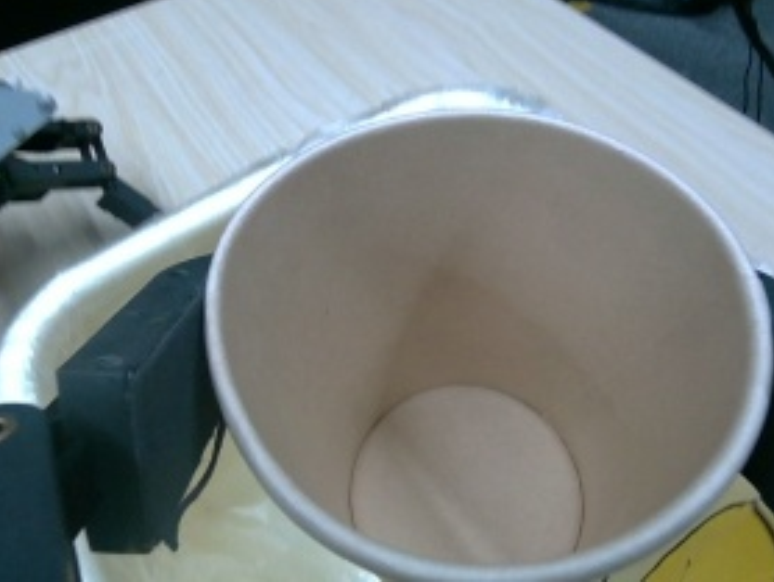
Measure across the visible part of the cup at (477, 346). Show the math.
Physical size ≈ 6.6 cm
Edges: (210, 346), (769, 346)
Size in pixels = 769 − 210 = 559 px
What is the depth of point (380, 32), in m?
0.468
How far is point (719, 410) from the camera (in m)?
0.073
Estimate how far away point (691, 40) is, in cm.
158.3
